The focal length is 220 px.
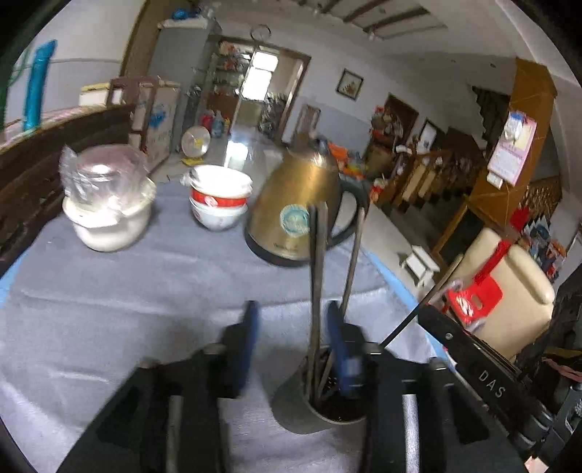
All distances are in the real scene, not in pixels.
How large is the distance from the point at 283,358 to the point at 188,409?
249mm

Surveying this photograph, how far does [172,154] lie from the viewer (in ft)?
7.533

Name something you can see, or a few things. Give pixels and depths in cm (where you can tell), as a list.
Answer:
- plastic-wrapped white pot [106, 204]: 24.2 cm
- grey-clothed bench [109, 291]: 24.7 cm
- flat metal handle [315, 277]
- round metal utensil cup [320, 408]

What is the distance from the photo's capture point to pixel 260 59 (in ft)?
10.486

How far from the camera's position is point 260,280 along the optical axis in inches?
14.93

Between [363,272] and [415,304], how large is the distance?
149 mm

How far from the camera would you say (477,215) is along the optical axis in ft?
4.927

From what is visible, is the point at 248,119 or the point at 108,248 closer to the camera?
the point at 108,248

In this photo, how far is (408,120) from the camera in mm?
4044

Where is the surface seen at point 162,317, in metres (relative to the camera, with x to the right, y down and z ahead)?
(-0.174, 0.092, 0.258)

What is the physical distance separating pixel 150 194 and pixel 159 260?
0.114m

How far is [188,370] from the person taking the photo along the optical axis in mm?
65

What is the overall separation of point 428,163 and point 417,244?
4.271ft

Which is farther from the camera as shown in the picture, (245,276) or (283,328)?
(245,276)

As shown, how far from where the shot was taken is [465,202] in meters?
1.630

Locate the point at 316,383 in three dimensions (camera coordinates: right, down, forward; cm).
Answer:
(2.2, 11.1, 16.1)

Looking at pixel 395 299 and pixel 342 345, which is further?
pixel 395 299

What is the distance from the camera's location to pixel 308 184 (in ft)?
1.173
